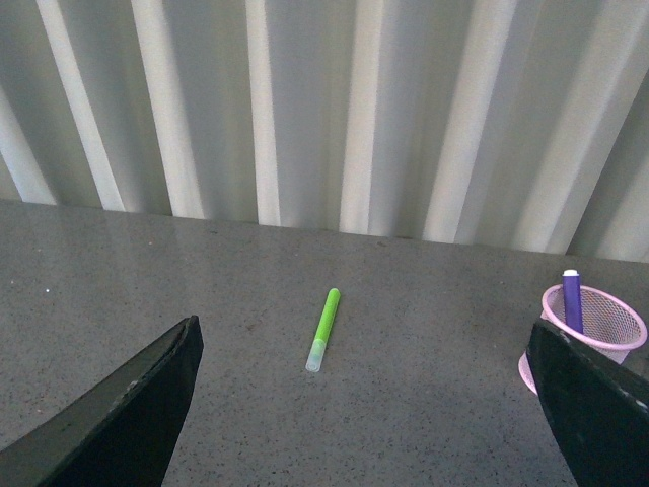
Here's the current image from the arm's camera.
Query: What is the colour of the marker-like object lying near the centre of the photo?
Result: The marker-like object is bright green.
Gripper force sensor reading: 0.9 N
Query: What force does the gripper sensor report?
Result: 0.9 N
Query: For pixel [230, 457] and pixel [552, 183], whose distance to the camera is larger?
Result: pixel [552, 183]
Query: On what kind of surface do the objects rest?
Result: A dark grey, speckled surface
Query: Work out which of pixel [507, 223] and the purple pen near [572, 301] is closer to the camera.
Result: the purple pen near [572, 301]
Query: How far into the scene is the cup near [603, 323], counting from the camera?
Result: approximately 42 centimetres
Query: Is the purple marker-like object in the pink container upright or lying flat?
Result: The purple marker-like object is upright.
